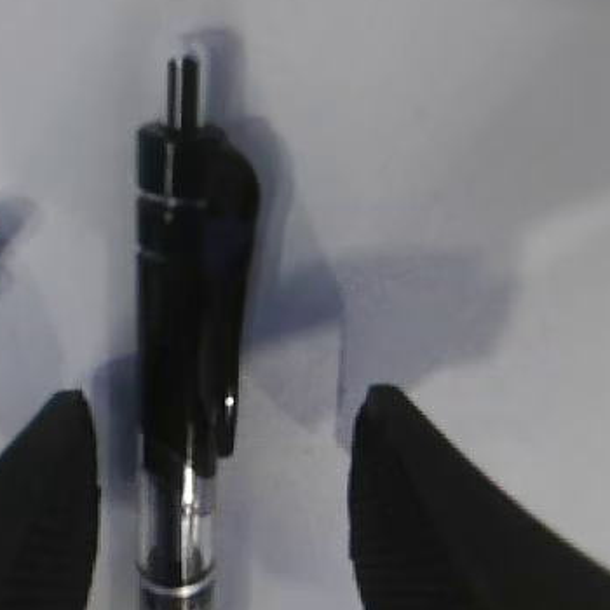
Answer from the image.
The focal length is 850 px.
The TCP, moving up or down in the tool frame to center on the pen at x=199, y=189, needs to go 1.3 inches up.
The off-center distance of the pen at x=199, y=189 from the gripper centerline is 0.1 inches left.
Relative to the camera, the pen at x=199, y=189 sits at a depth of 4.3 inches.
